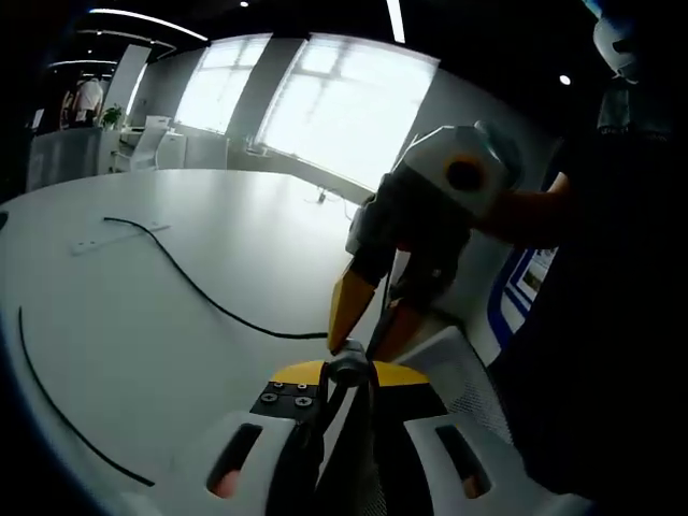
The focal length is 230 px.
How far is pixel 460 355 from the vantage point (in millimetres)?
261

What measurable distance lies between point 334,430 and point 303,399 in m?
0.235

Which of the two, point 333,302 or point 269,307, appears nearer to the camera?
point 333,302

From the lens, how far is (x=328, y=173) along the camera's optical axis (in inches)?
96.05

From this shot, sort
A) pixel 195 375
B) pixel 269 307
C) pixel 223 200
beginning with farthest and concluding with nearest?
pixel 223 200 > pixel 269 307 > pixel 195 375

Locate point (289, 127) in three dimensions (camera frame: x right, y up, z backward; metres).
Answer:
(-0.748, 1.707, -2.479)

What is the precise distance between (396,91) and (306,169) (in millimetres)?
1404

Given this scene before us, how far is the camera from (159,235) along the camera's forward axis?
0.410 m

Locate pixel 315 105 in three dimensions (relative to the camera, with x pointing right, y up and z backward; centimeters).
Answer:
(-40.4, 191.0, -231.2)

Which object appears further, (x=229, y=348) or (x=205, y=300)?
(x=205, y=300)

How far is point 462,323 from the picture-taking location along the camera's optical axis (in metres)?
2.348

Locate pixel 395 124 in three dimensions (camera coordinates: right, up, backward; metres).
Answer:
(0.510, 1.497, -2.131)

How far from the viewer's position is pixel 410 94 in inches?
77.44

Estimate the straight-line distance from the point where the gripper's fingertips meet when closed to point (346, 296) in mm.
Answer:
42

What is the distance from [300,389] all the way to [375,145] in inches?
101.42

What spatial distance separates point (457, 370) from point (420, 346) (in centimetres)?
7.9

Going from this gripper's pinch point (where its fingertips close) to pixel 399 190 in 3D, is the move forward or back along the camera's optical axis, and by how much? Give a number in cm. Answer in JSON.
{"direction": "forward", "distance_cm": 4.3}

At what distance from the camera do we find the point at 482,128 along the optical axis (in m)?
0.134

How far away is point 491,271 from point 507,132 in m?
1.542

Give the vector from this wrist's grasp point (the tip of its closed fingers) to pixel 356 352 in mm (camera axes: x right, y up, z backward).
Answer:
(1, 7, -7)

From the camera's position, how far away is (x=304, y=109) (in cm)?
235.9

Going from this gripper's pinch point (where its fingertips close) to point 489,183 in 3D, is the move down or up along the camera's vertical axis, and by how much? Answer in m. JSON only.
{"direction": "up", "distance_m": 0.109}

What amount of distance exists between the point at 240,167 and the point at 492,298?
116.92 inches

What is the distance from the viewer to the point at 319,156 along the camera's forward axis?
97.86 inches

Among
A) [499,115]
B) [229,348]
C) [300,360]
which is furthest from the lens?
[499,115]

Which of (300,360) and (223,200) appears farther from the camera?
(223,200)

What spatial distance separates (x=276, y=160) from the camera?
2.561 meters
